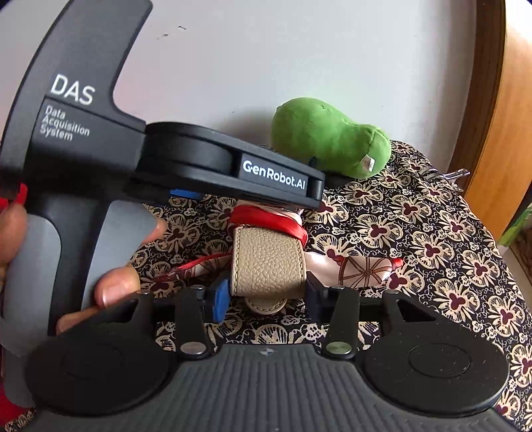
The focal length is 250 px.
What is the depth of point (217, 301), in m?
0.101
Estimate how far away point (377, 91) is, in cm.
29.5
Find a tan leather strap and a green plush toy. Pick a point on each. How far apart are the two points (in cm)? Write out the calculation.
Tan leather strap: pixel (268, 269), depth: about 13.0 cm
Green plush toy: pixel (307, 119), depth: about 24.3 cm
Difference in the image plane: about 14.2 cm
Depth difference = 24.3 - 13.0 = 11.3 cm
Straight-line distance = sqrt(difference in the image plane^2 + depth difference^2) = sqrt(14.2^2 + 11.3^2) = 18.1 cm
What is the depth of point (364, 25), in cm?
22.9
